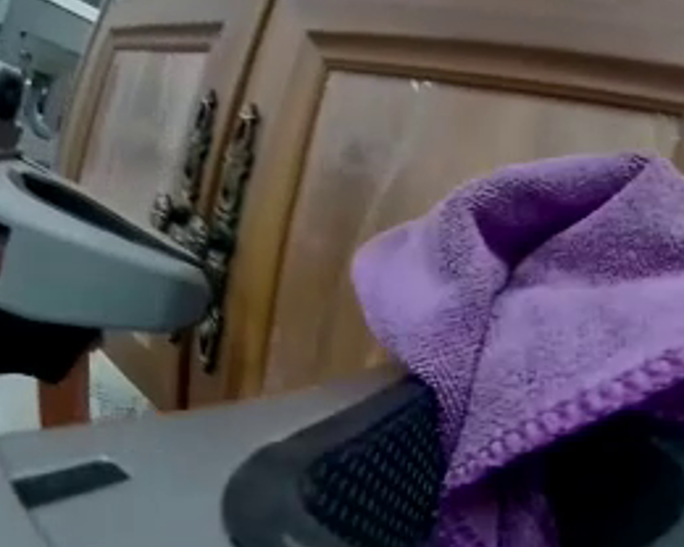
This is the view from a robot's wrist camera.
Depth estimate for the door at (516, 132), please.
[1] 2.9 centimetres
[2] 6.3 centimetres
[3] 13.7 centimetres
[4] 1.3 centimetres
3
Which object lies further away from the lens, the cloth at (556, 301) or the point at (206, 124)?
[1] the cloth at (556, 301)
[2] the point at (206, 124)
2
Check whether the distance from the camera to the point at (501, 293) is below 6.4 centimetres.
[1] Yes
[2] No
2
